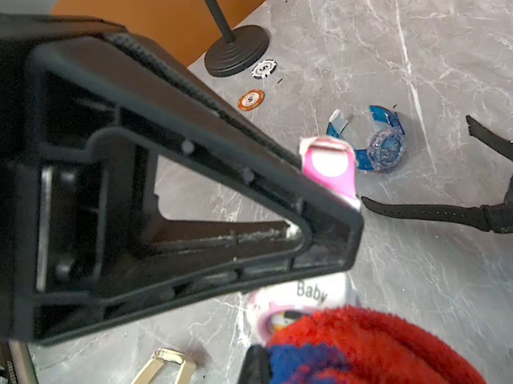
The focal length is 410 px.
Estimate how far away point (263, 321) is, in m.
0.115
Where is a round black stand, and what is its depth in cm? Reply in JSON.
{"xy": [227, 57], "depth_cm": 65.6}
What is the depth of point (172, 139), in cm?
9.0
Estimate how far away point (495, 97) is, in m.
0.423
